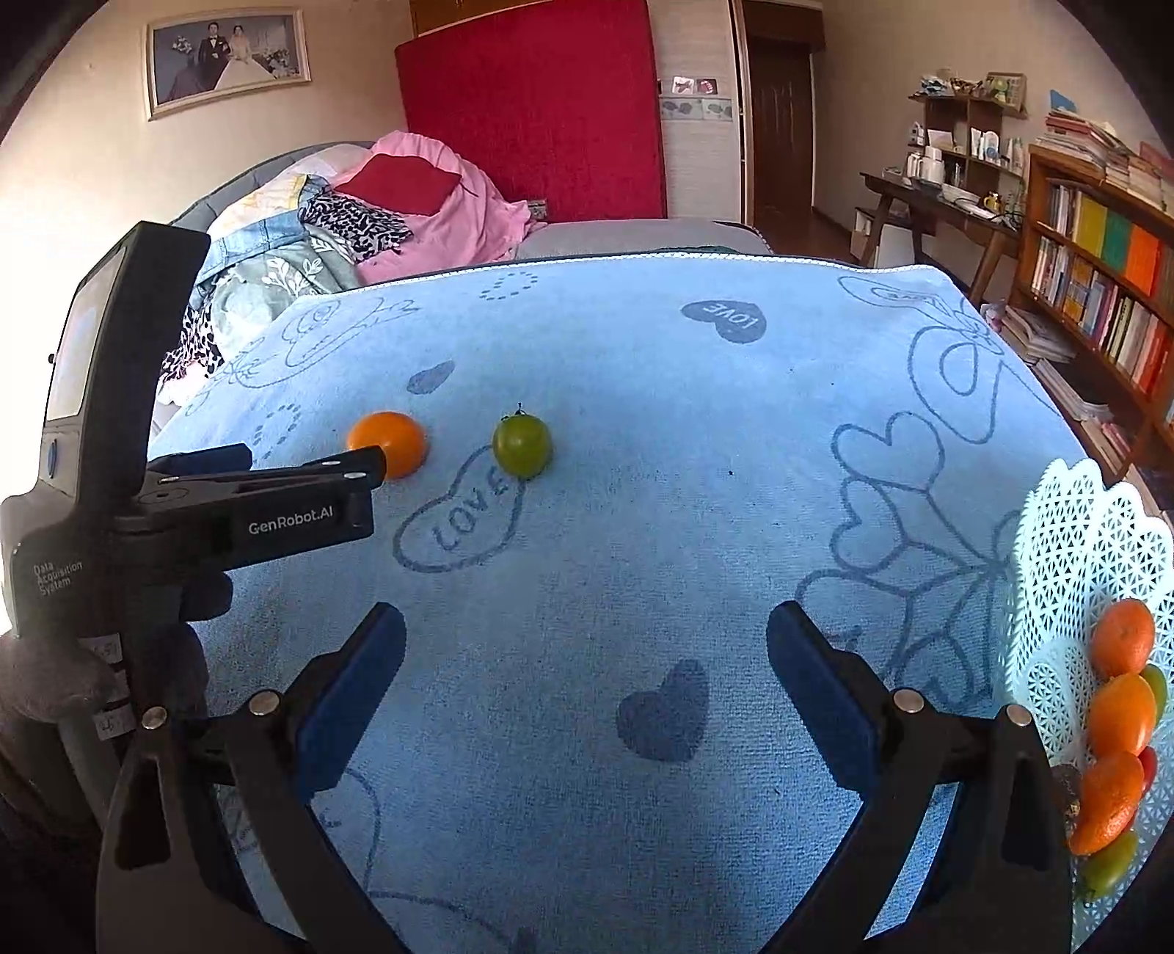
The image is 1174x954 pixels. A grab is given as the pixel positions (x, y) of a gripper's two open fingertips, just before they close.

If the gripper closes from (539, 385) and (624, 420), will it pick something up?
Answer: No

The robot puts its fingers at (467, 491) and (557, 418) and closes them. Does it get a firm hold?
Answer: Yes

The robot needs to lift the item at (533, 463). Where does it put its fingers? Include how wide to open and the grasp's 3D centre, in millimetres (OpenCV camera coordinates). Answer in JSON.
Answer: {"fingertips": [[477, 473], [573, 443]], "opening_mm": 50, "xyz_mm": [-28, -12, 220]}

